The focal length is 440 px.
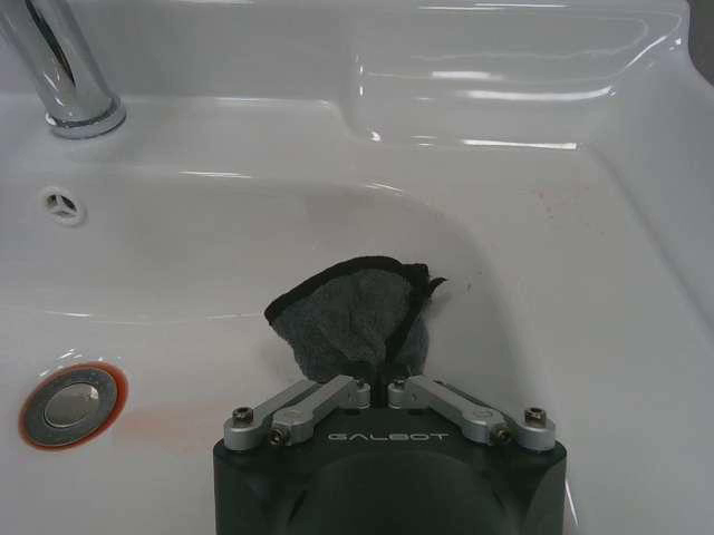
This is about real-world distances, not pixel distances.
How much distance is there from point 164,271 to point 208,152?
9.4 centimetres

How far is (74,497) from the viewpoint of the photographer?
0.902ft

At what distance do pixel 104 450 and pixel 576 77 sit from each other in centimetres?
41.4

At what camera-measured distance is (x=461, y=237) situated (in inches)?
10.01

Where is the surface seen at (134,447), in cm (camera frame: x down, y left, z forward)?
(12.0, 14.6, 29.6)

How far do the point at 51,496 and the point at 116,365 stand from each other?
0.089 metres

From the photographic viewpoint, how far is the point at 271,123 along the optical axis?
318 millimetres

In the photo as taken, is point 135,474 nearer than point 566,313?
No

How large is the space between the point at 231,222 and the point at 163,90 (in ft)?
0.425

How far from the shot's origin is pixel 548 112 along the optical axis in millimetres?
313

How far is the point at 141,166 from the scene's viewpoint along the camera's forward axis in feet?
0.938

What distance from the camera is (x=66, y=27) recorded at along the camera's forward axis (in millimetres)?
264

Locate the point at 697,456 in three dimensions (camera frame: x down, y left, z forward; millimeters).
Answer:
(76, -142, 176)

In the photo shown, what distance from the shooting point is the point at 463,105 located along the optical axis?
31.2cm

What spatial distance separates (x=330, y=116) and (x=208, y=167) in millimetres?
99

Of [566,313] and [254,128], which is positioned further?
[254,128]

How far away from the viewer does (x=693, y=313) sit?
8.61 inches

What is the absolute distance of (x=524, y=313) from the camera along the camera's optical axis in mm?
222

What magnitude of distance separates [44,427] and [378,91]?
0.332 m

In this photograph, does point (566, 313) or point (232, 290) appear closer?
point (566, 313)

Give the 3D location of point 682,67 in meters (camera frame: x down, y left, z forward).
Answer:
(-0.128, -0.209, 0.273)
